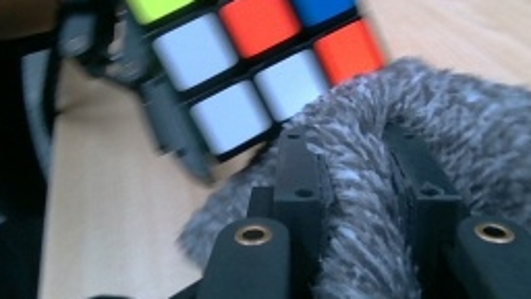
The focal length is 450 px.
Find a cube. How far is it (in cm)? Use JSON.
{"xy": [291, 82], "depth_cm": 11.6}
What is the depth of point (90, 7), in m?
0.16
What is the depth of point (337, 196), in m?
0.08
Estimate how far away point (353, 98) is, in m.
0.10
